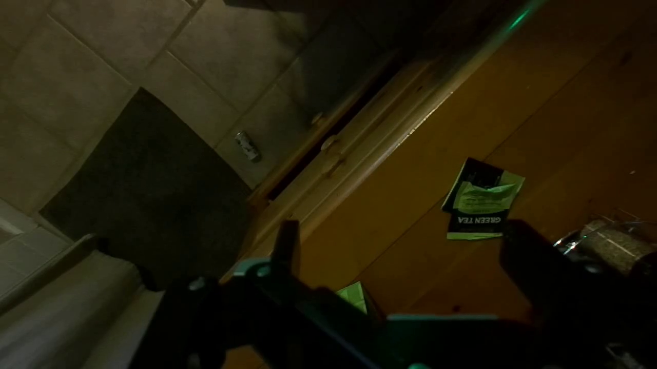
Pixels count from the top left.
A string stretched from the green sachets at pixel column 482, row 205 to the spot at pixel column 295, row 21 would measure 90.9cm.
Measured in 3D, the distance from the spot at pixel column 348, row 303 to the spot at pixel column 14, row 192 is 159.2cm.
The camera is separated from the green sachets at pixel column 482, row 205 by 42.8cm.
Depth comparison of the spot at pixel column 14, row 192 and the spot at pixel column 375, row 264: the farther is the spot at pixel column 14, row 192.
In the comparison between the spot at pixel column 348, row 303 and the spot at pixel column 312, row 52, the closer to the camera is the spot at pixel column 348, row 303.
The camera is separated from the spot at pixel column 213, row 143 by 122.9cm.
